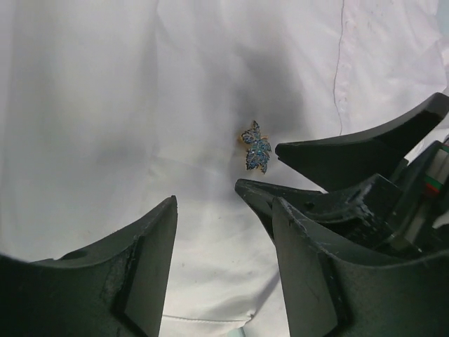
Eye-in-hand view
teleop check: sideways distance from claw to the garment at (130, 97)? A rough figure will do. left by 52 millimetres
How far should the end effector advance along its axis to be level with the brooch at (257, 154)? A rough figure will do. about 68 millimetres
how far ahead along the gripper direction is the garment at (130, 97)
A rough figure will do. about 48 millimetres
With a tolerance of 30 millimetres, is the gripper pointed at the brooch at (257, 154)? no
